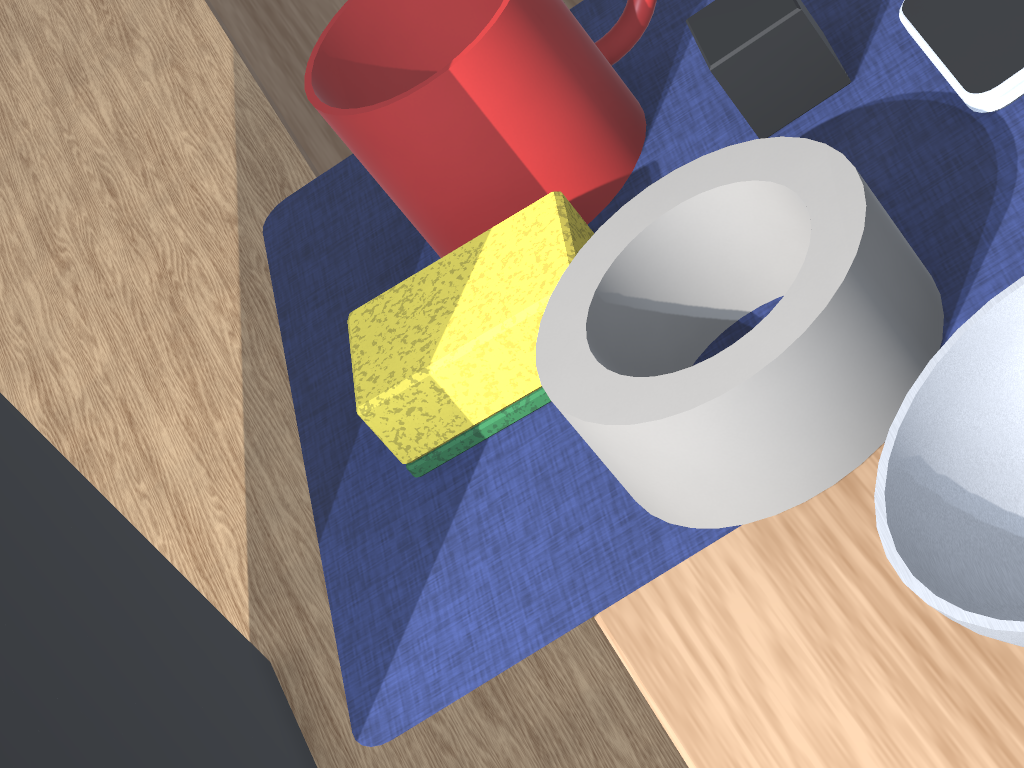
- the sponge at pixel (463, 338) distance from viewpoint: 933 millimetres
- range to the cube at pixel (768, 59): 959 millimetres
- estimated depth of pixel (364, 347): 962 millimetres
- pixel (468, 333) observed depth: 933 millimetres
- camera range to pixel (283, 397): 2568 millimetres
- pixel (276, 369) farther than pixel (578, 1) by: 1498 millimetres
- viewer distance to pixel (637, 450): 842 millimetres
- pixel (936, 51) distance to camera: 940 millimetres
